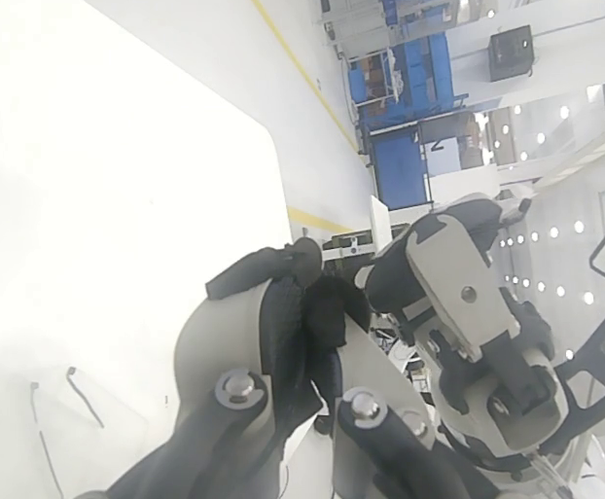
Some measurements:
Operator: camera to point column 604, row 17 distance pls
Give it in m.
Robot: 4.528 metres
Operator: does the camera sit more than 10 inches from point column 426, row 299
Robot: no
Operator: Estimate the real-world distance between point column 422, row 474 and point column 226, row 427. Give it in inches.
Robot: 1.5 inches
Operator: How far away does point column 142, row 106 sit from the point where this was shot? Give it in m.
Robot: 0.494 metres
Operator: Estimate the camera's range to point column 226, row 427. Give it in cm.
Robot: 8.1 centimetres
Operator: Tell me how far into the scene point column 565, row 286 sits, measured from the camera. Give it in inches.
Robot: 242.8 inches
